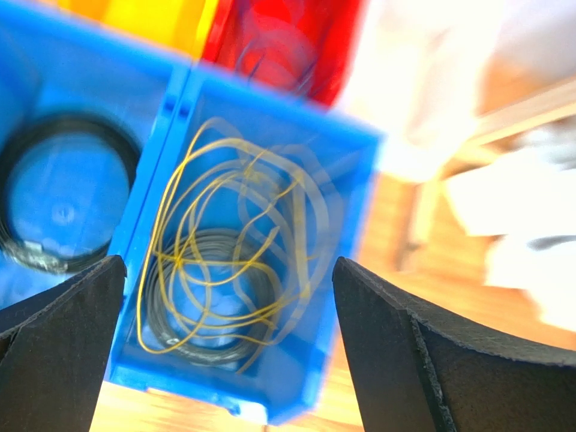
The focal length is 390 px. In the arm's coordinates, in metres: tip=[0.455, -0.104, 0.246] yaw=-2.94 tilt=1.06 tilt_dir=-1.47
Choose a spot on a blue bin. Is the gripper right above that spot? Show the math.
Blue bin: pixel (31, 63)
Spot straight below the gripper: (187, 280)
Error right in the picture ≈ -0.134 m
Error up in the picture ≈ 0.168 m
Picture right, in the arm's axes = (cos(yaw), sin(yaw)) = (cos(-2.94), sin(-2.94)) = (-0.980, -0.200)
Picture up, in the arm's axes = (-sin(yaw), cos(yaw)) = (0.200, -0.980)
Move = error right · picture right + error up · picture up = -0.134 · (-0.980, -0.200) + 0.168 · (0.200, -0.980) = (0.165, -0.138) m
Target = tip + move = (0.455, -0.104) + (0.165, -0.138) = (0.620, -0.242) m
Length of the move = √(0.165² + (-0.138)²) = 0.215 m
Lined up (within 0.02 m)? 0.215 ≥ 0.02, so no
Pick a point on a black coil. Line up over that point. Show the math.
Black coil: pixel (63, 123)
Spot straight below the gripper: (187, 280)
Error right in the picture ≈ -0.117 m
Error up in the picture ≈ 0.138 m
Picture right, in the arm's axes = (cos(yaw), sin(yaw)) = (cos(-2.94), sin(-2.94)) = (-0.980, -0.200)
Picture up, in the arm's axes = (-sin(yaw), cos(yaw)) = (0.200, -0.980)
Move = error right · picture right + error up · picture up = -0.117 · (-0.980, -0.200) + 0.138 · (0.200, -0.980) = (0.142, -0.112) m
Target = tip + move = (0.455, -0.104) + (0.142, -0.112) = (0.597, -0.216) m
Length of the move = √(0.142² + (-0.112)²) = 0.181 m
Lined up to begin with (within 0.02 m)? 0.181 ≥ 0.02, so no
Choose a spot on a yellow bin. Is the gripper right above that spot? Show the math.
Yellow bin: pixel (173, 21)
Spot straight below the gripper: (187, 280)
Error right in the picture ≈ -0.022 m
Error up in the picture ≈ 0.255 m
Picture right, in the arm's axes = (cos(yaw), sin(yaw)) = (cos(-2.94), sin(-2.94)) = (-0.980, -0.200)
Picture up, in the arm's axes = (-sin(yaw), cos(yaw)) = (0.200, -0.980)
Move = error right · picture right + error up · picture up = -0.022 · (-0.980, -0.200) + 0.255 · (0.200, -0.980) = (0.073, -0.246) m
Target = tip + move = (0.455, -0.104) + (0.073, -0.246) = (0.528, -0.350) m
Length of the move = √(0.073² + (-0.246)²) = 0.257 m
Lined up (within 0.02 m)? 0.257 ≥ 0.02, so no
